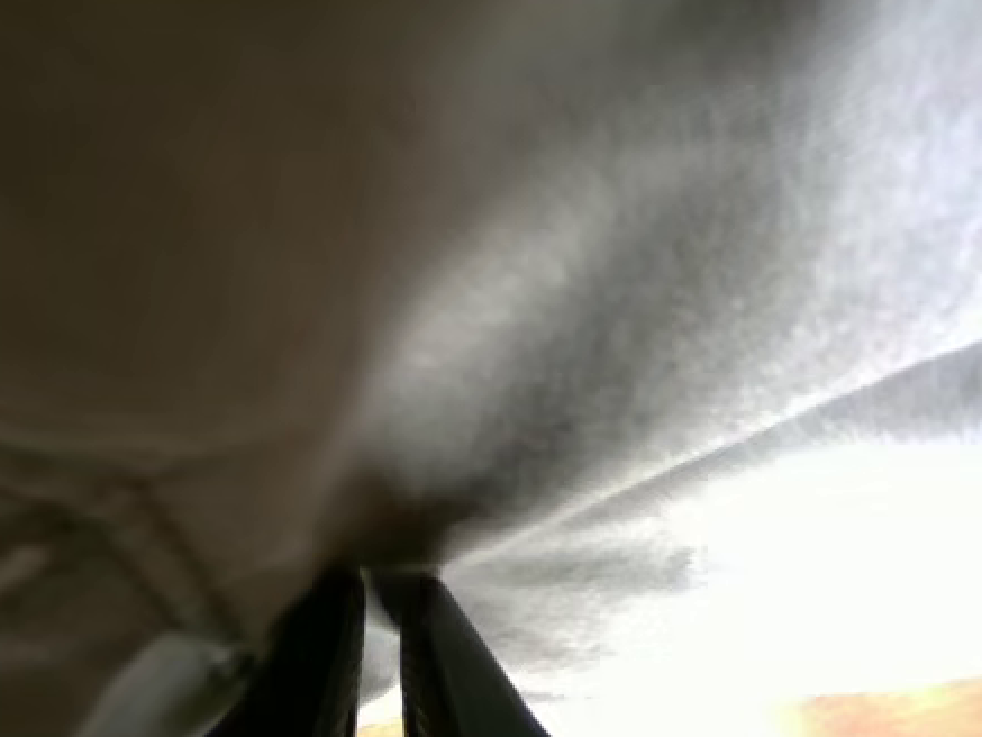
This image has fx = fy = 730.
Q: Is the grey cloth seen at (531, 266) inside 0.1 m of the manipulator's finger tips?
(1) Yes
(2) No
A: 1
